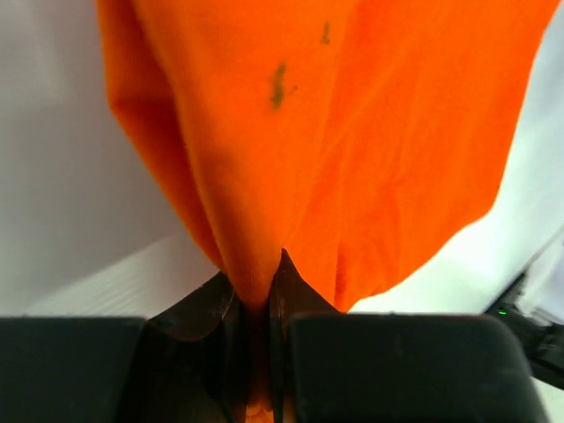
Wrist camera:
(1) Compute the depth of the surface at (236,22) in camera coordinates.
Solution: ~11.6 cm
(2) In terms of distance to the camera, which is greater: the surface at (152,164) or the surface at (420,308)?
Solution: the surface at (420,308)
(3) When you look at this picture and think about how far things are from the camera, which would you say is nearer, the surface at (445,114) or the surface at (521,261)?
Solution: the surface at (445,114)
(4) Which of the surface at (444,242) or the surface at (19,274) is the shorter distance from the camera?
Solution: the surface at (19,274)
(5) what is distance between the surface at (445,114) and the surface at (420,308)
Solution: ~22.0 cm
